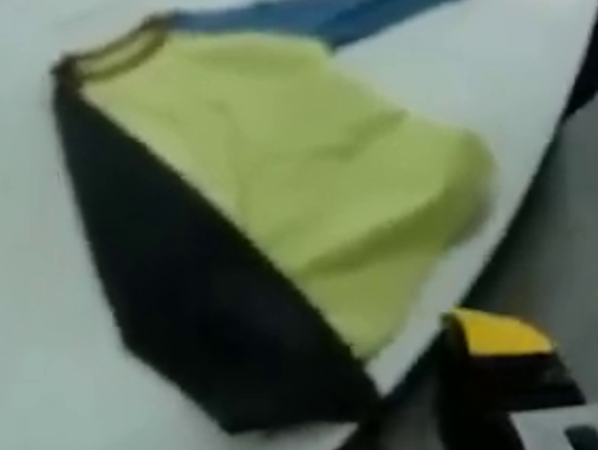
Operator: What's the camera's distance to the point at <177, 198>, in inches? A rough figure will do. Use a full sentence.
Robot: From the lens, the point at <177, 198> is about 12 in away.
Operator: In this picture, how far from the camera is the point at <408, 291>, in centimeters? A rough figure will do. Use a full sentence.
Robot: The point at <408, 291> lies at roughly 30 cm from the camera.
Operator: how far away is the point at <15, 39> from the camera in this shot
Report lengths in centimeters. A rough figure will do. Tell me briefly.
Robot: The point at <15, 39> is at a depth of 49 cm.
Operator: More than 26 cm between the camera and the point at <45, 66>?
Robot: yes
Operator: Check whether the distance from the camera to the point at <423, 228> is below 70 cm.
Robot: yes
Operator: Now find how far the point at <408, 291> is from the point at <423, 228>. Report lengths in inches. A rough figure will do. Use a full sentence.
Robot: In the real scene, the point at <423, 228> and the point at <408, 291> are separated by 2 in, point to point.
